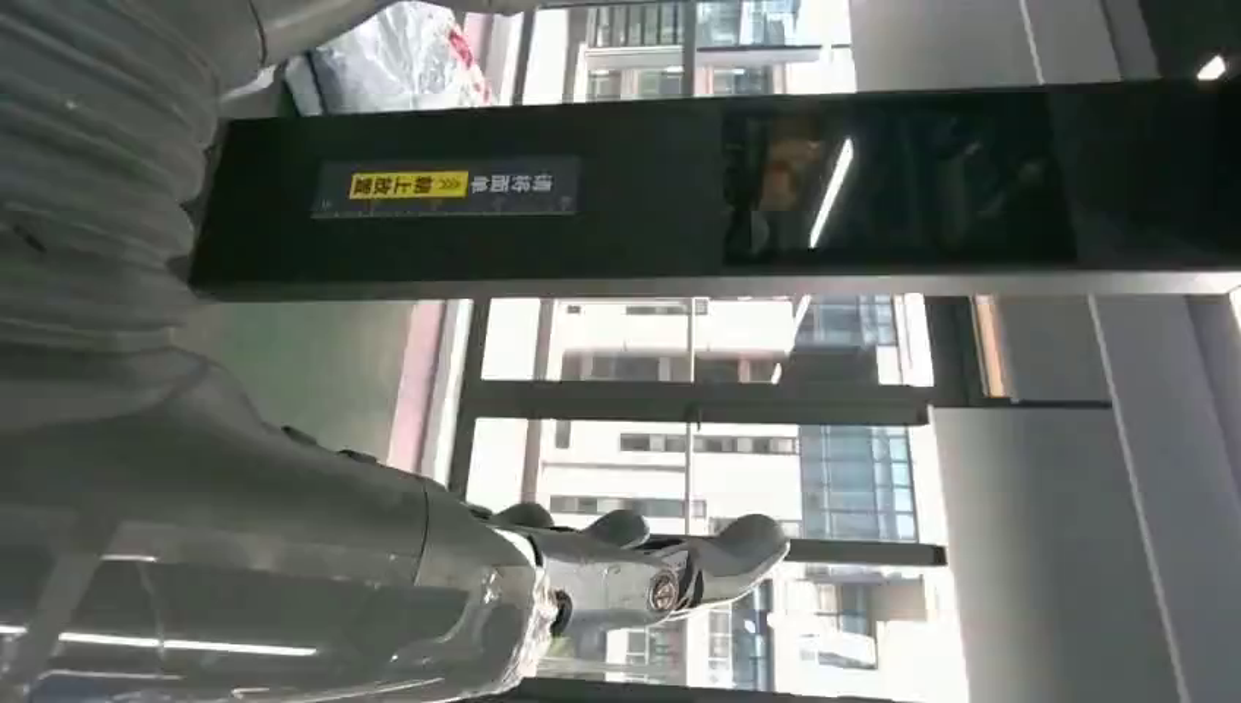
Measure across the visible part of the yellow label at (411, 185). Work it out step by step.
Actual size ≈ 9.2 cm
Edges: (350, 187), (467, 184)
Size in the image = √((467 − 350)² + (187 − 184)²) = 117 px
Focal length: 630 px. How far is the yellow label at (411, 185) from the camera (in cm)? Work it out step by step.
Depth = focal length × actual size / size in the image = 630 × 9.2 / 117 = 49.5 cm
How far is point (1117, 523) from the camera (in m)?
2.340
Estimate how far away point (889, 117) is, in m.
0.442
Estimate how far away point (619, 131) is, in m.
0.463
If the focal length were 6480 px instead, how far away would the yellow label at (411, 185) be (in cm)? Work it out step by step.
Depth = focal length × actual size / size in the image = 6480 × 9.2 / 117 = 509.5 cm
